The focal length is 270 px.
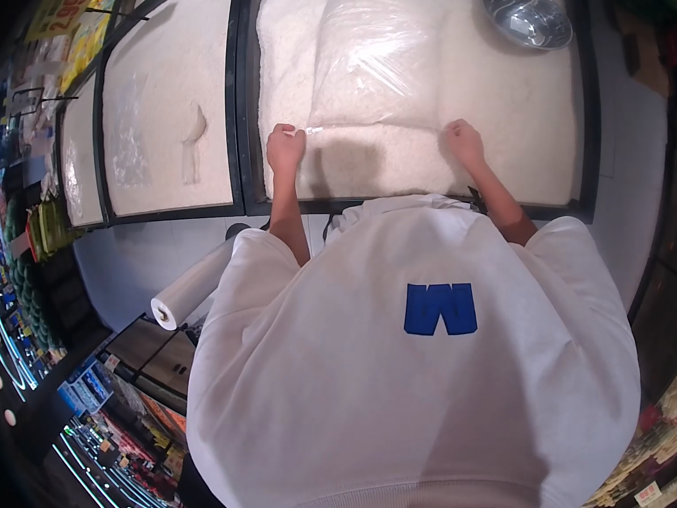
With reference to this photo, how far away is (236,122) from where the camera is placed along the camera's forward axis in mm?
522

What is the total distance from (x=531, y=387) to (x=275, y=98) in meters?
0.639

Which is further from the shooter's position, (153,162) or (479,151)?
(153,162)

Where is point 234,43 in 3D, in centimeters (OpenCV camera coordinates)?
(-25.7, -47.0, 44.8)

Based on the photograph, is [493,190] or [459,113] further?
[459,113]

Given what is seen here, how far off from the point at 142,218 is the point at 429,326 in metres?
0.843

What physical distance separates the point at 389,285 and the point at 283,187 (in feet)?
0.957

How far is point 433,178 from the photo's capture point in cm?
53.6

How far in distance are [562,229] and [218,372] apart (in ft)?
1.266

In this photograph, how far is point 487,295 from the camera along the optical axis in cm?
18.6

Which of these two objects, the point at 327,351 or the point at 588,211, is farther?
the point at 588,211

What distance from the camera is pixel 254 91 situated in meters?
0.517

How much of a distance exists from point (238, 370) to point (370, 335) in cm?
9.7

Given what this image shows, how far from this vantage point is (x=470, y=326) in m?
0.168

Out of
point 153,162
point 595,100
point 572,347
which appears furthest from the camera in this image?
point 153,162

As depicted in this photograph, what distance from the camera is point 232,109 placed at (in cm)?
51.0

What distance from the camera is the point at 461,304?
0.185 meters

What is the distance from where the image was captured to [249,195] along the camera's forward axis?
0.573m

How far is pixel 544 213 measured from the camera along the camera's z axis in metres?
0.510

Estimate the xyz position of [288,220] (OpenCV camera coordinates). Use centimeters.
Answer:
(-8.0, -5.3, 43.1)

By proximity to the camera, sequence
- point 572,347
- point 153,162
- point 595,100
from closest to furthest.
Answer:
point 572,347 → point 595,100 → point 153,162

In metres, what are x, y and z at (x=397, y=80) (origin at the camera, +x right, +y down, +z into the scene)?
(0.097, -0.316, 0.413)

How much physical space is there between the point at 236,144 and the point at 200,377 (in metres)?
0.516
